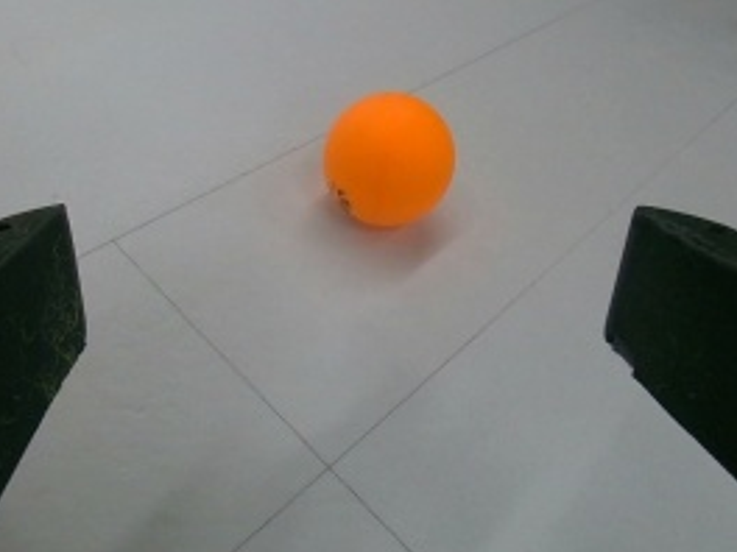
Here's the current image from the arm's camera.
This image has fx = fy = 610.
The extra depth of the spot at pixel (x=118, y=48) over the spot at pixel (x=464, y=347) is 67 millimeters.
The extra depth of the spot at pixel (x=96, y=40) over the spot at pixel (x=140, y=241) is 67 millimeters.
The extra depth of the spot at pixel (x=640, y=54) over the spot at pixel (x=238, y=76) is 76 millimeters.
